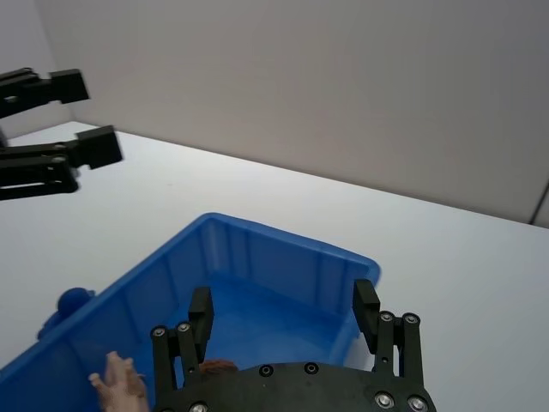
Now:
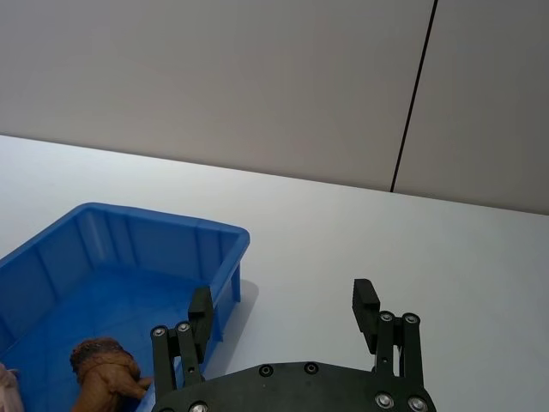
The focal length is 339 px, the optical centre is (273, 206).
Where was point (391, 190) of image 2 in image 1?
[531, 222]
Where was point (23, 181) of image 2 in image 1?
[146, 180]
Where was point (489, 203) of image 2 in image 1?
out of view
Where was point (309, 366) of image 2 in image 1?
on the gripper
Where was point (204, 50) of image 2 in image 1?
[328, 57]
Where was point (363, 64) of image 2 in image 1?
[519, 74]
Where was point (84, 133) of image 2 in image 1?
[199, 136]
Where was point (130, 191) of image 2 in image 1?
[241, 198]
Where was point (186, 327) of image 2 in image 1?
on the gripper
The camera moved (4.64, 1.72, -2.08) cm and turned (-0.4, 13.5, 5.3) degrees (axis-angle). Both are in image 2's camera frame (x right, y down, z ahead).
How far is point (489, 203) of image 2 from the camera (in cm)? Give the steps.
Same point in image 1: out of view, so can't triangulate
Depth by eye ≈ 49.5 cm
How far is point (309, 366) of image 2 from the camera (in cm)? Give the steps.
Same point in image 1: it moves with the camera, so can't triangulate
Depth by eye ≈ 11.3 cm
